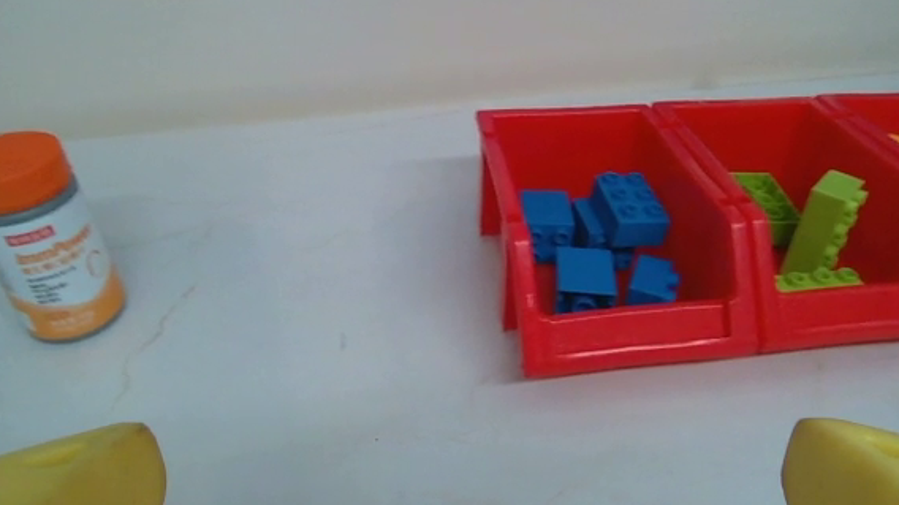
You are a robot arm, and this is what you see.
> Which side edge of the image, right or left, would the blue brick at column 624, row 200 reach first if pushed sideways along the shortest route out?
Right
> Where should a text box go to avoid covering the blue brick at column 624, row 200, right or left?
Left
